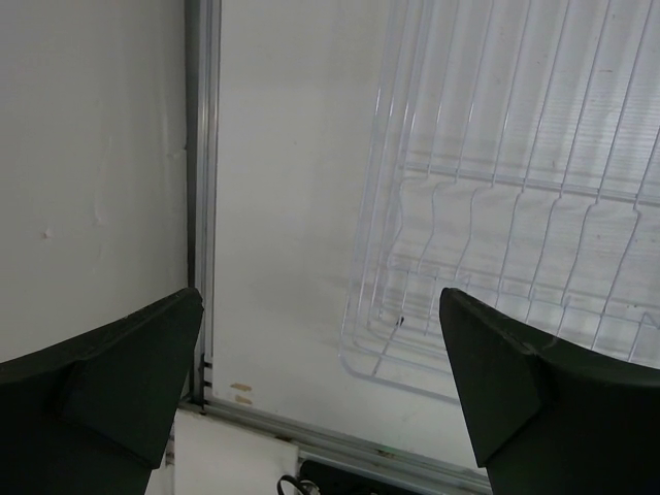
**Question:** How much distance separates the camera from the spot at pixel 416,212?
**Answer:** approximately 42.7 cm

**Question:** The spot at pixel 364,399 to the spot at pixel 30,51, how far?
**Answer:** approximately 48.1 cm

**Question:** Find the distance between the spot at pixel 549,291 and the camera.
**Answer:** approximately 39.8 cm

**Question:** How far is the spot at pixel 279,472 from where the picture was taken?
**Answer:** approximately 53.2 cm

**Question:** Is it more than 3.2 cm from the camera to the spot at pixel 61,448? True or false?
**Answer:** true

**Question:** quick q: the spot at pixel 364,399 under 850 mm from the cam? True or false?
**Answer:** true

